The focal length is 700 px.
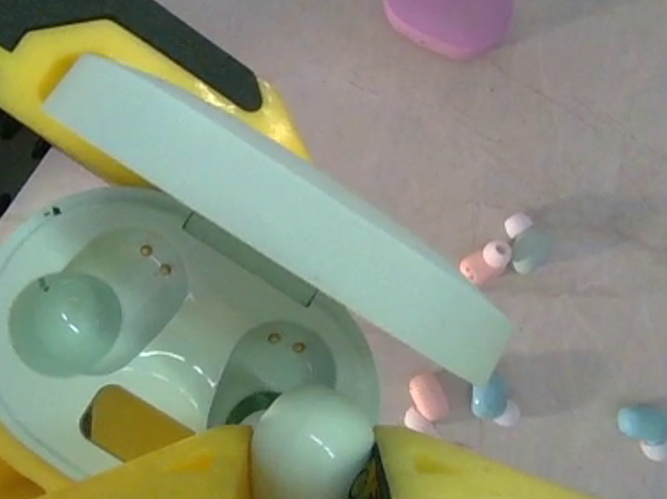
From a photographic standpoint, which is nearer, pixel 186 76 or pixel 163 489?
pixel 163 489

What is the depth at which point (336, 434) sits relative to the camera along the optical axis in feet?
0.27

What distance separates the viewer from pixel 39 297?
94 mm

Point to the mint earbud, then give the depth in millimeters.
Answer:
(314, 461), 83 millimeters

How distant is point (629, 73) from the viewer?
0.33 meters

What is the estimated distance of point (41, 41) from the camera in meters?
0.09

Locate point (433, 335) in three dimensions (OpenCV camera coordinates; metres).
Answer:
(0.010, 0.008, 0.069)

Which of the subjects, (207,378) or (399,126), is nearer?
(207,378)

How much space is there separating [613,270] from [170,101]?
0.30 meters

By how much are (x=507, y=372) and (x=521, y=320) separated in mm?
25

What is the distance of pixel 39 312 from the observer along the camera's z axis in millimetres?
94

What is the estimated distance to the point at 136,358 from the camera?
0.316ft

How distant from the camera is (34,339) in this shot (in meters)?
0.09

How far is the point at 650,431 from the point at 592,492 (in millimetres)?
39

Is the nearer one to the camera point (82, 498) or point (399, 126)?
point (82, 498)

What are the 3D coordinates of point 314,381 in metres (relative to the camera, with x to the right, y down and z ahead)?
(-0.003, 0.019, 0.099)

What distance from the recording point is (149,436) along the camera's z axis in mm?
97
